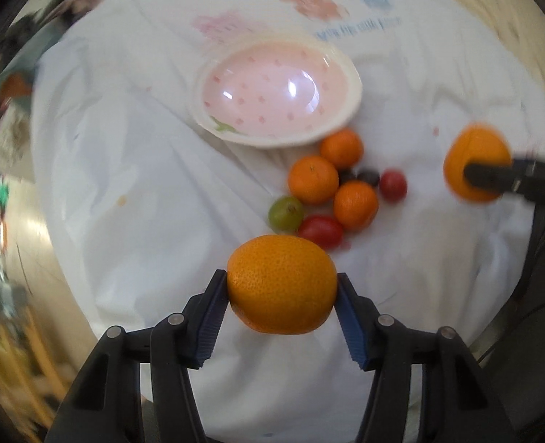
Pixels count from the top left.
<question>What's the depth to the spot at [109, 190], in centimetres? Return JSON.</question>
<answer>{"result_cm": 21.9}</answer>
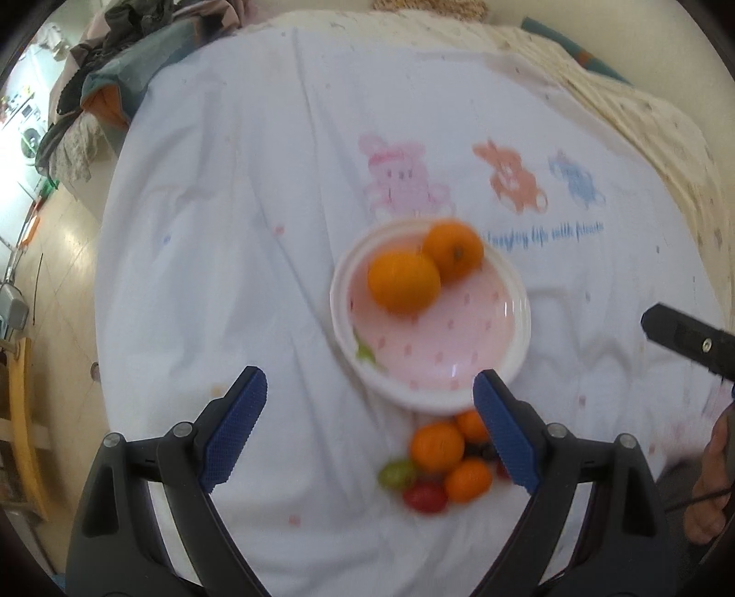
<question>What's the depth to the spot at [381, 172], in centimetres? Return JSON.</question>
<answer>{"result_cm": 33.3}</answer>
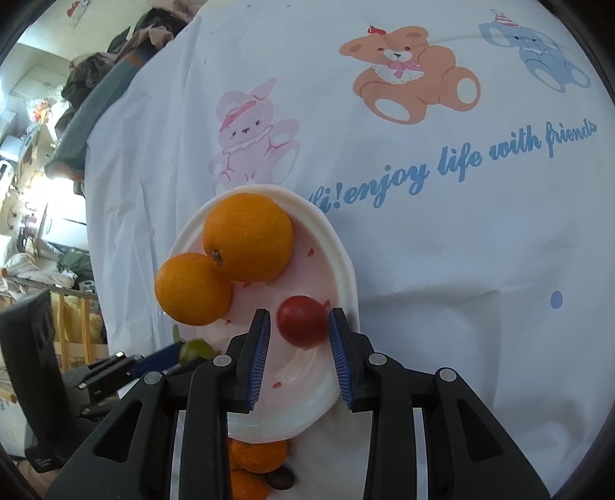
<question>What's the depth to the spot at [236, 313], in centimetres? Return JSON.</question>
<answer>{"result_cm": 18.8}</answer>
